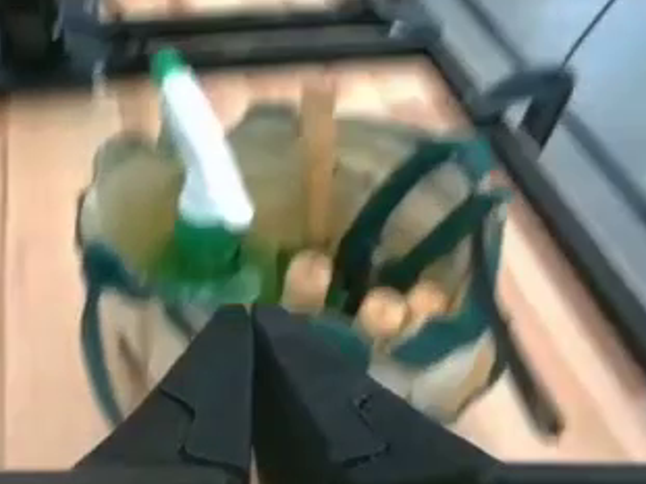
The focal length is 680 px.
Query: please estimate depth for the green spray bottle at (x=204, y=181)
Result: 29.5 cm.
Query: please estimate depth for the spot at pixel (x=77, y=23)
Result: 55.1 cm.
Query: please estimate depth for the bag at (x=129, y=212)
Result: 31.0 cm.
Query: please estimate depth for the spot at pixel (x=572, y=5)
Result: 263.0 cm.
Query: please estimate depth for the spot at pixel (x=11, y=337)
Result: 39.1 cm.
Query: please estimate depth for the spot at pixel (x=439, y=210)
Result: 35.0 cm.
